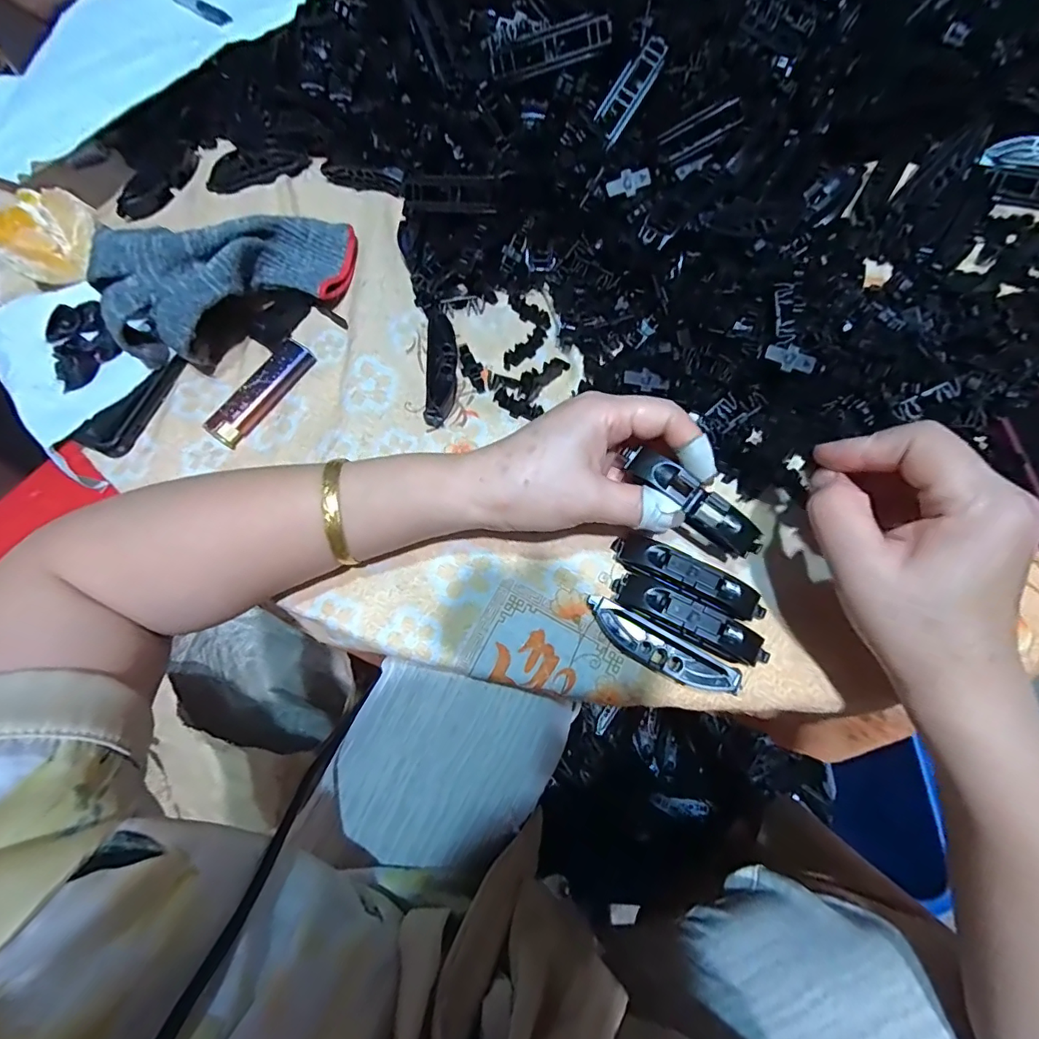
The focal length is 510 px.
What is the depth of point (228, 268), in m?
0.30
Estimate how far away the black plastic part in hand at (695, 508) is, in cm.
25.0
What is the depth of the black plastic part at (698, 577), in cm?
26.3
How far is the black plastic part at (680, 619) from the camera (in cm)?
25.6
